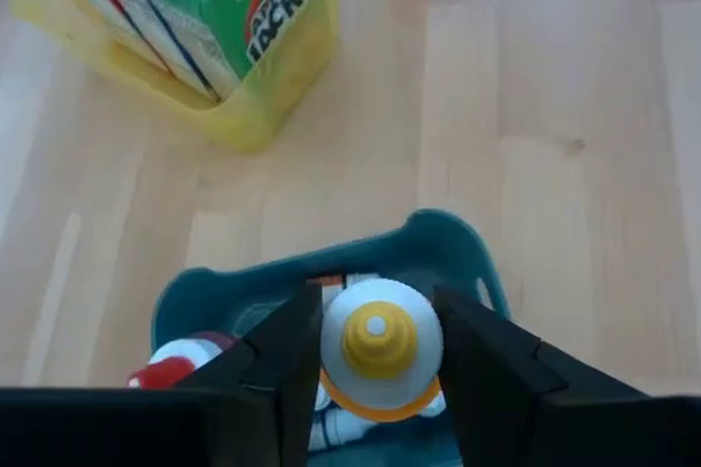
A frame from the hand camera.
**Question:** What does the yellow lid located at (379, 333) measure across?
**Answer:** Roughly 15 millimetres.

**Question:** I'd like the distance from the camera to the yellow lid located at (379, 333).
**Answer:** Approximately 86 millimetres.

